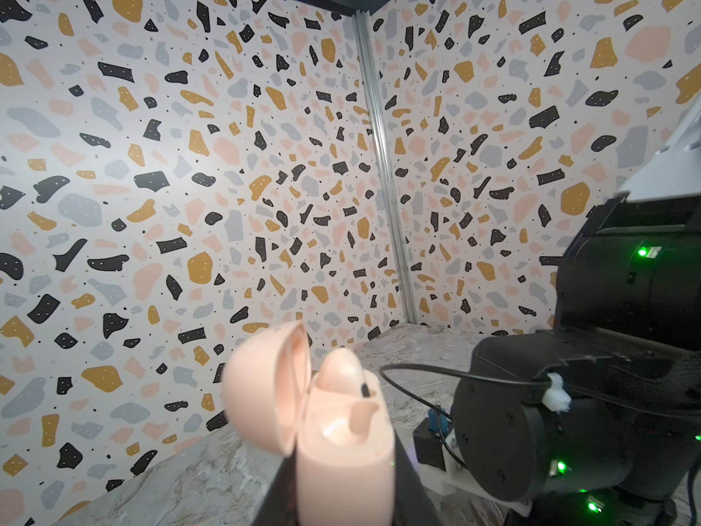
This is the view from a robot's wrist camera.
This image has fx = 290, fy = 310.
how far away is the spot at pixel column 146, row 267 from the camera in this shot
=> It's roughly 57.7 cm from the lens.
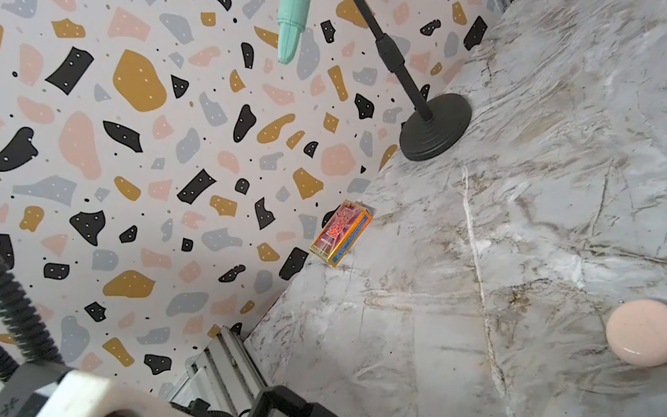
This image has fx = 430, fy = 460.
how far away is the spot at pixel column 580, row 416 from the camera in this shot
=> It's roughly 29.8 cm from the lens.
